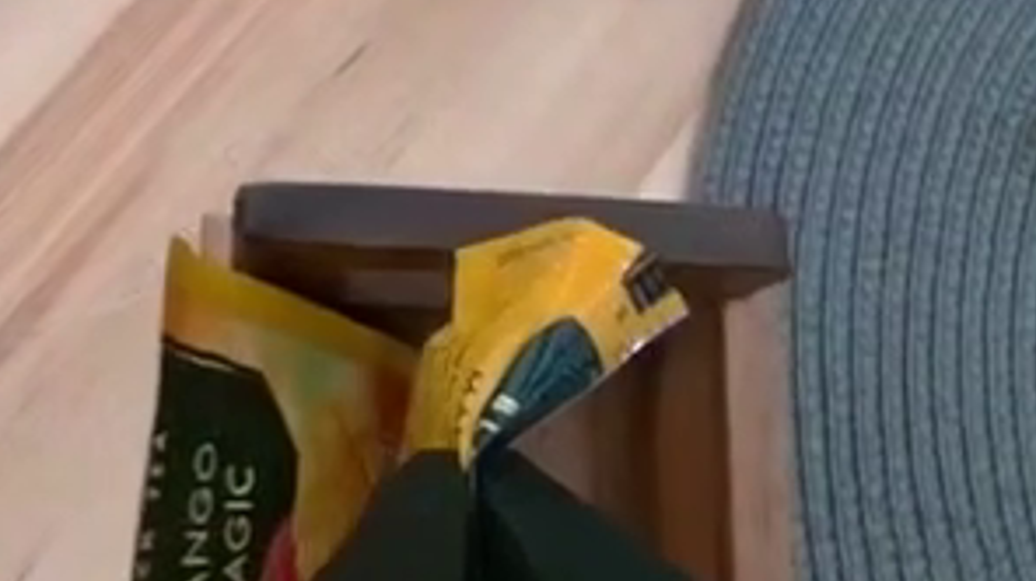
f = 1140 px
Q: Planning a pinch grasp: is the yellow sachet narrower than the 1.6 in finger gap? Return a boolean.
A: true
Q: what is distance of the yellow sachet to the camera
A: 4.0 in
